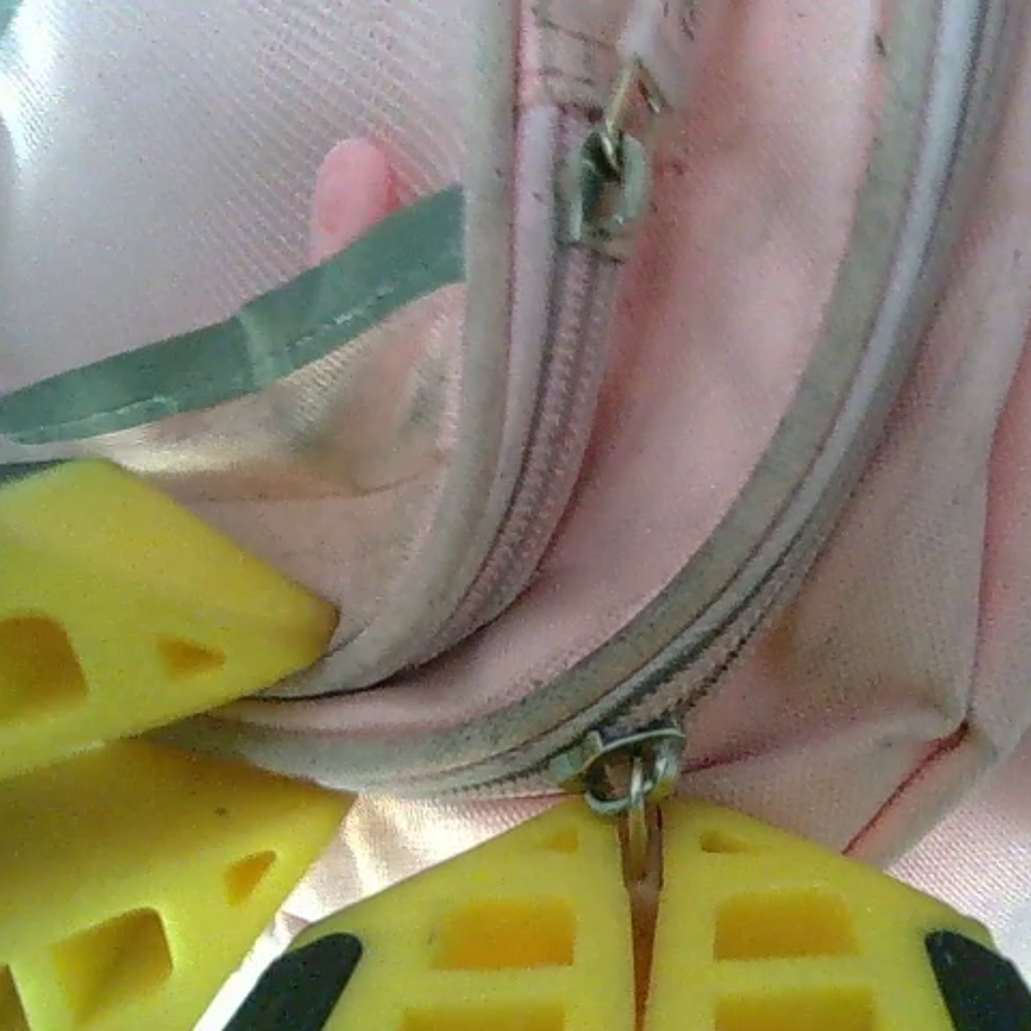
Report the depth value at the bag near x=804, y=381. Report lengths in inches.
3.1
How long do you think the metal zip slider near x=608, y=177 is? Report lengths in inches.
0.7
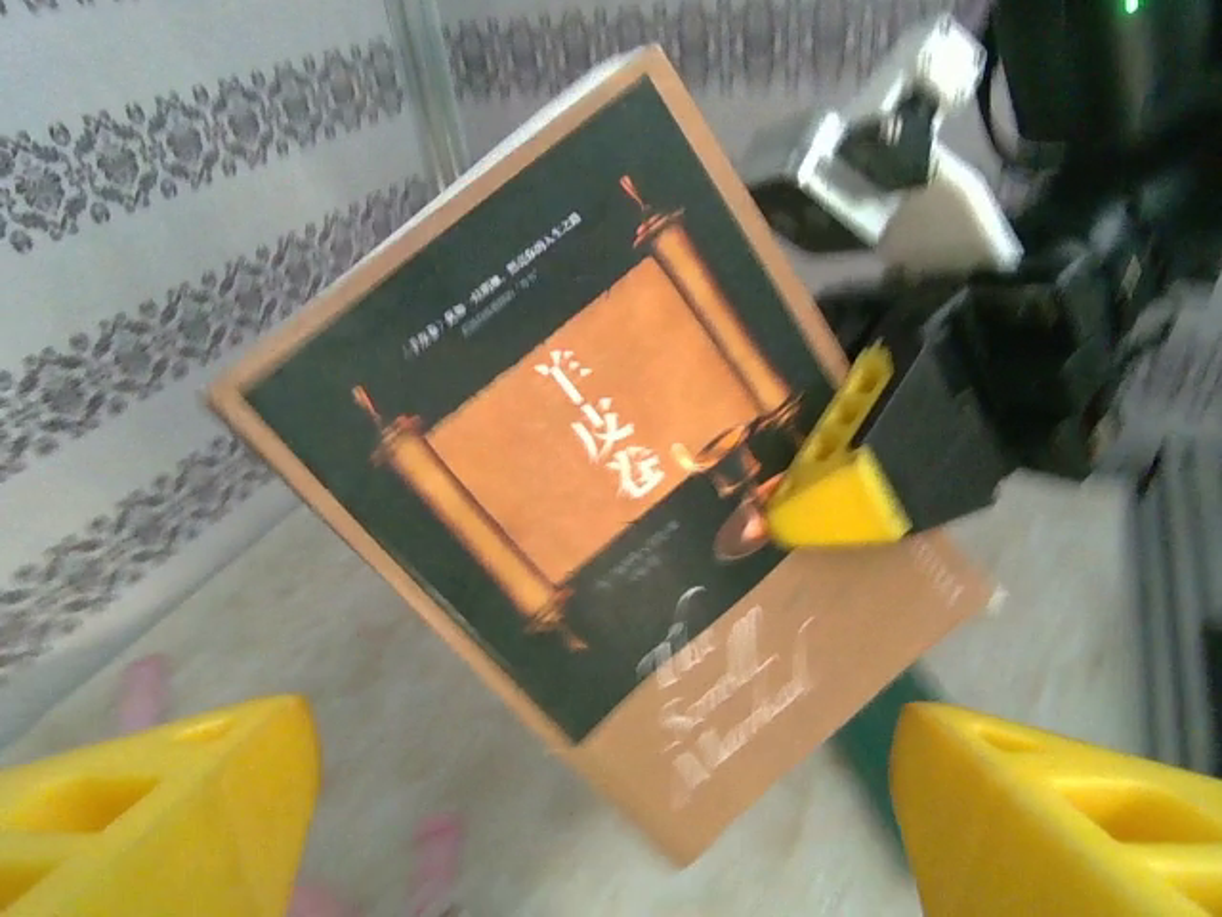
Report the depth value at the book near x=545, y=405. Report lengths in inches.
8.2
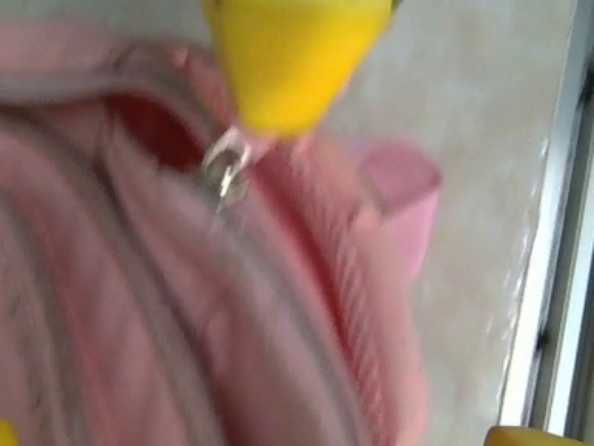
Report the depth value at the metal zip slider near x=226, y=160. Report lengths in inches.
5.5
